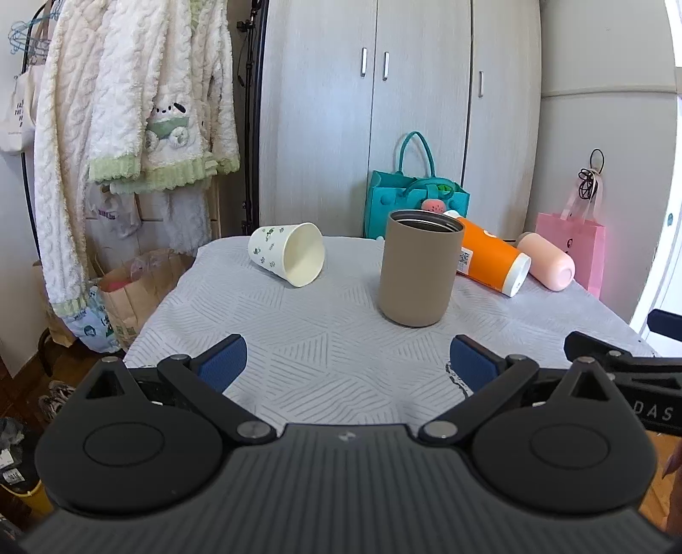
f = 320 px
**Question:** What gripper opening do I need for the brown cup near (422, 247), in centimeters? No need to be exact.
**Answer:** 7 centimeters

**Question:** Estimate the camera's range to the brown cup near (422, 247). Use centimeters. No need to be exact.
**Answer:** 27 centimeters

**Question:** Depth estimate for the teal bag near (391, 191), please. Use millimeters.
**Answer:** 827 millimeters

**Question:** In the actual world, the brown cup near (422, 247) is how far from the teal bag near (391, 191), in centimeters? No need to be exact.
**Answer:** 59 centimeters

